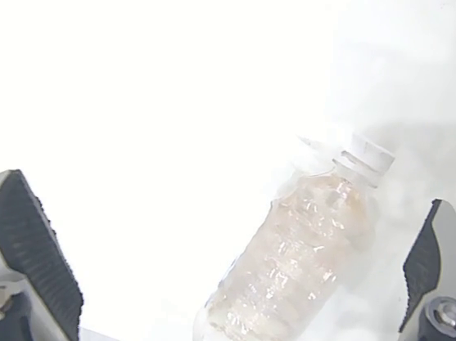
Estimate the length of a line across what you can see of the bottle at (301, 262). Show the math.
Physical size ≈ 6.9 cm
Edge pixels: (258, 230), (334, 287)
Size in the image = √((334 − 258)² + (287 − 230)²) = 95 px
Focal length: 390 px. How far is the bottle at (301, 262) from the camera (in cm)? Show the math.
Distance from the camera = focal length × physical size / size in the image = 390 × 6.9 / 95 = 28.3 cm
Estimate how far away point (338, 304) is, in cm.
28.9
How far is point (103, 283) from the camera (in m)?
0.348
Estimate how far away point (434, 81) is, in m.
0.243
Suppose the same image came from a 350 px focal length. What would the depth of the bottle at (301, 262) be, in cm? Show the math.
Distance from the camera = focal length × physical size / size in the image = 350 × 6.9 / 95 = 25.4 cm
